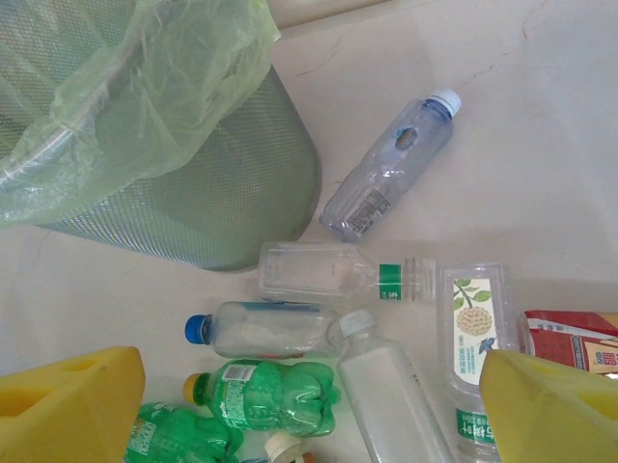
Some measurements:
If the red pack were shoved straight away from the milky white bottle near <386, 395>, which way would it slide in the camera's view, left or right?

Right.

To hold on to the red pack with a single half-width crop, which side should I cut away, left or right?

Left.

